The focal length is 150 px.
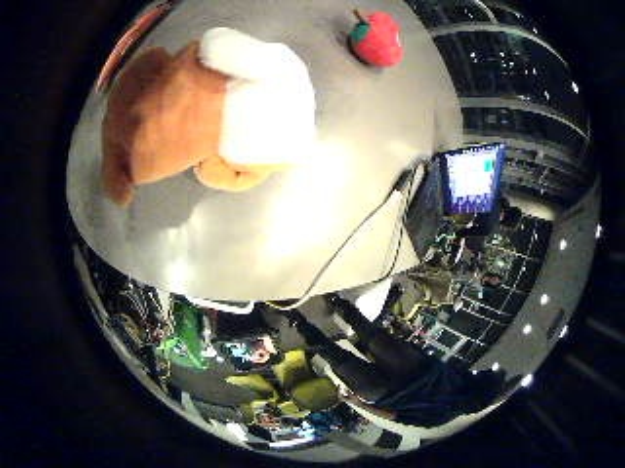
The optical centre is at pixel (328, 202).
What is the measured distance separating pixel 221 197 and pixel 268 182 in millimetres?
49

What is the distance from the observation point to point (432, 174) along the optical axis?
1.195ft

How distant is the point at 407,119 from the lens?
0.271m

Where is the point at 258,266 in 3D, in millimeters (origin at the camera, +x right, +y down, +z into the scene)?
(-85, 83, 150)

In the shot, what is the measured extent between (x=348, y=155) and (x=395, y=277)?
2501 millimetres

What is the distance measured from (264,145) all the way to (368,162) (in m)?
0.174

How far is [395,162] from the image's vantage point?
0.268 metres

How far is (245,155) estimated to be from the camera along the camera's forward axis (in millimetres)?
79

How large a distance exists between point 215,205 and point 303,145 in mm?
103

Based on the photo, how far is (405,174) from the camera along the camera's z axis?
0.913ft

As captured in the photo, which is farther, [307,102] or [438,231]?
[438,231]

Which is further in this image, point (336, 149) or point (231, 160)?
point (336, 149)

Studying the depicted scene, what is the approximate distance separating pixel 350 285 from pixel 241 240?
230 millimetres

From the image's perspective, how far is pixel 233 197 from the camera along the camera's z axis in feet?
0.409

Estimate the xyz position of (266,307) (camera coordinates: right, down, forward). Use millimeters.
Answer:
(-497, 855, 888)

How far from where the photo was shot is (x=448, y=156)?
361 mm

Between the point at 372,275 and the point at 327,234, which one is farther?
the point at 372,275

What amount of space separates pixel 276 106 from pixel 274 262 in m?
0.165

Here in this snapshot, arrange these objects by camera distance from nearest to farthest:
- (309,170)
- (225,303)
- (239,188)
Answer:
(239,188) < (309,170) < (225,303)

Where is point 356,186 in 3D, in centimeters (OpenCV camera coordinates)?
(3.8, -1.5, 21.7)

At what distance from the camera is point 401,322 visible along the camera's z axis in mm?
2086

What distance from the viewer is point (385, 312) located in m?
1.747

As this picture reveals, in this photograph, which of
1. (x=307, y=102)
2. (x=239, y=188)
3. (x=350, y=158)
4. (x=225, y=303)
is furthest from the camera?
(x=225, y=303)
